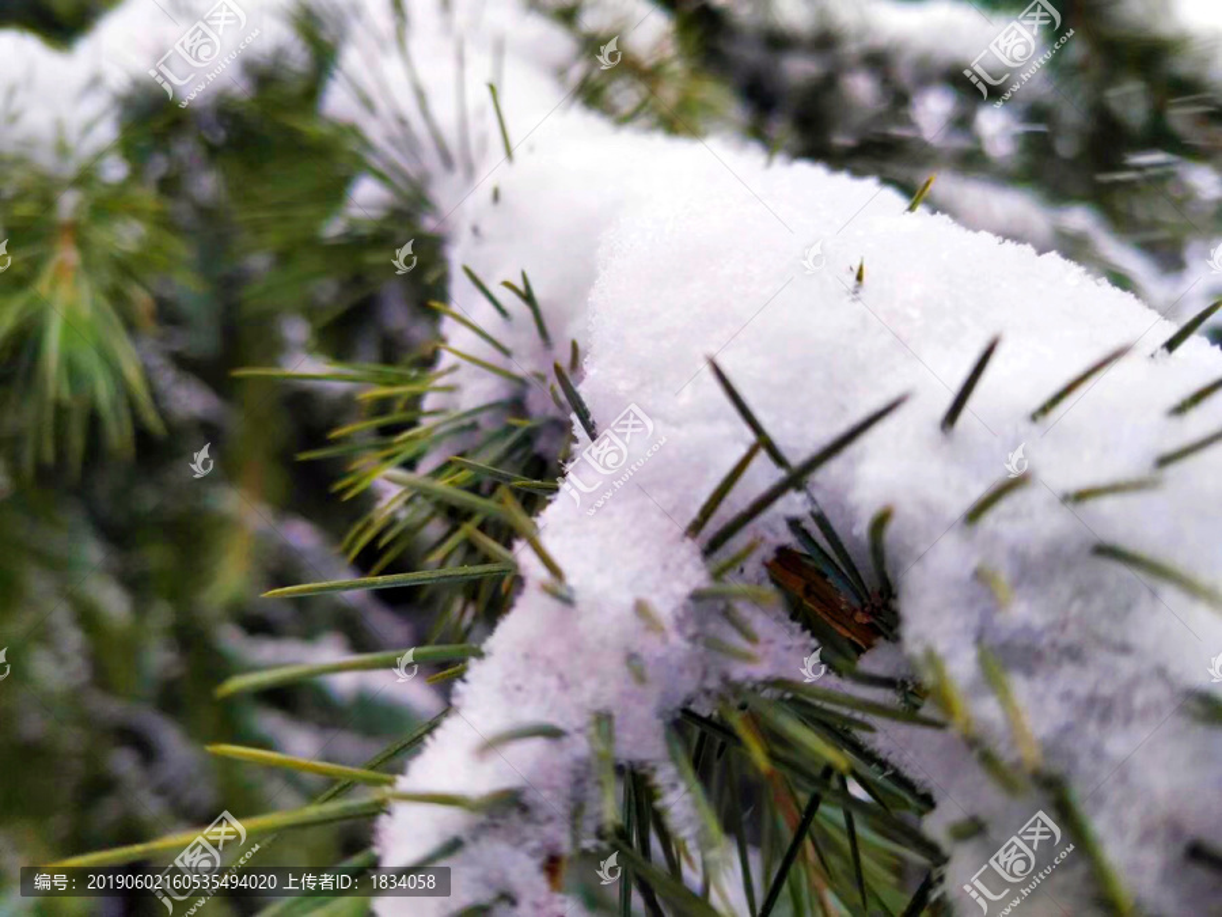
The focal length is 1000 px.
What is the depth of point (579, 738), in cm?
6.9
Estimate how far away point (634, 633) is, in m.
0.07
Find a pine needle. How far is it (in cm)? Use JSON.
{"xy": [247, 823], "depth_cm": 6.8}
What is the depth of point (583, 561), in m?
0.07
